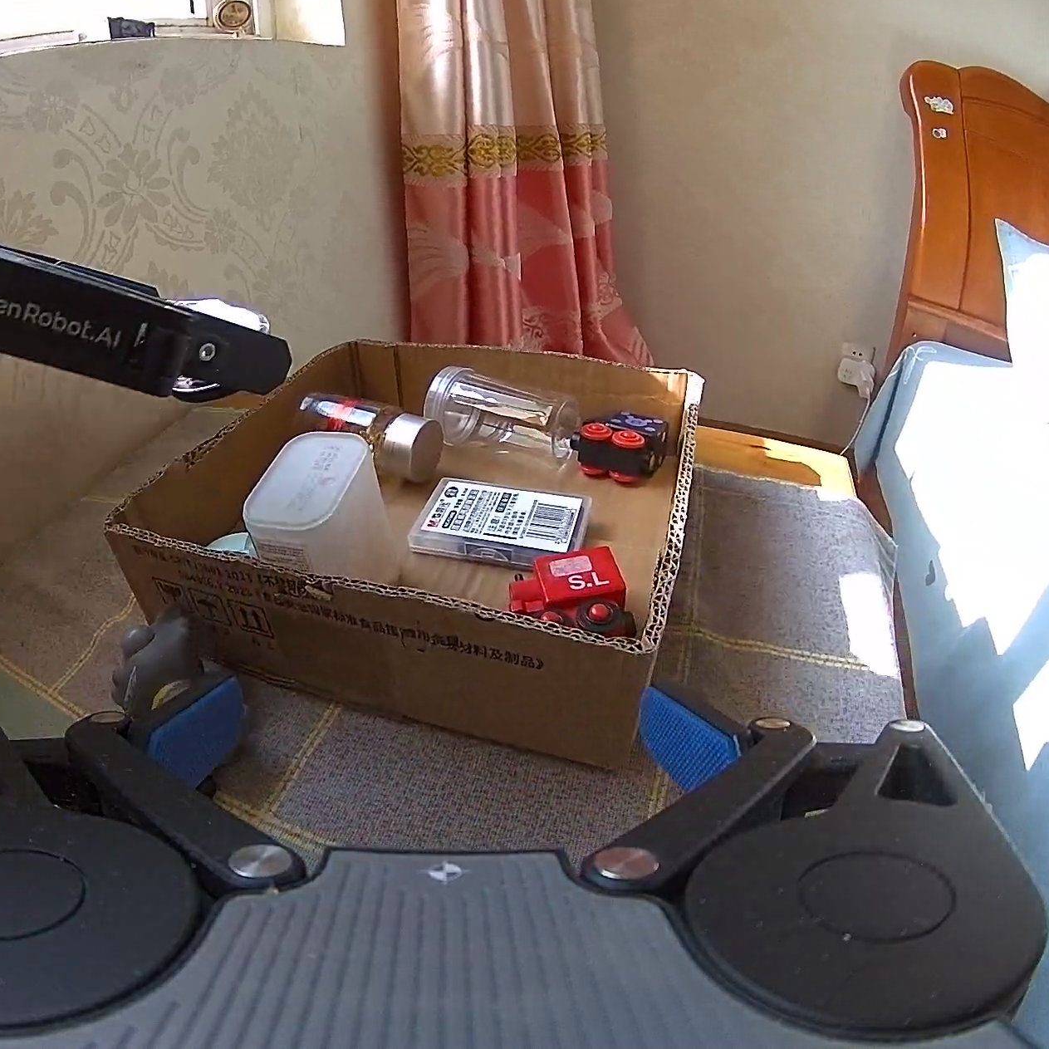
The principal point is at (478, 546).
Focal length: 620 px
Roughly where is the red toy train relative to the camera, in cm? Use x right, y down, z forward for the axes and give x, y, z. (5.5, 2.3, 25.9)
